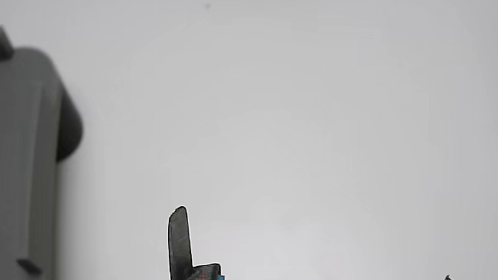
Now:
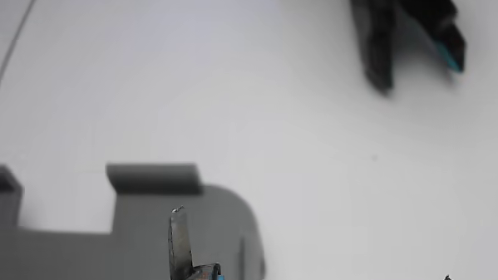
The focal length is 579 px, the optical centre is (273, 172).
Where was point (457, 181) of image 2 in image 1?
[301, 20]
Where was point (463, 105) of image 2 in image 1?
out of view
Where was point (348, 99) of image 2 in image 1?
out of view
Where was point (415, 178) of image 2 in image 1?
[251, 21]
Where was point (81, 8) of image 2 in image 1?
out of view
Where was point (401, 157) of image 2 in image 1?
[236, 3]
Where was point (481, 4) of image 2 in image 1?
out of view
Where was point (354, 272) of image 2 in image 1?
[182, 122]
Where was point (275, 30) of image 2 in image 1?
out of view
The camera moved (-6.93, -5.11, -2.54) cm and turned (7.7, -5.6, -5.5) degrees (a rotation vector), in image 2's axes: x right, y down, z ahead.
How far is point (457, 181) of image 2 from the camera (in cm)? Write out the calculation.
Same point in image 1: (301, 20)
Lens distortion: too large to triangulate
Estimated depth ≈ 38.4 cm
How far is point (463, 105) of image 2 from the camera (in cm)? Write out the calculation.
Same point in image 1: out of view, so can't triangulate
Estimated depth ≈ 42.2 cm
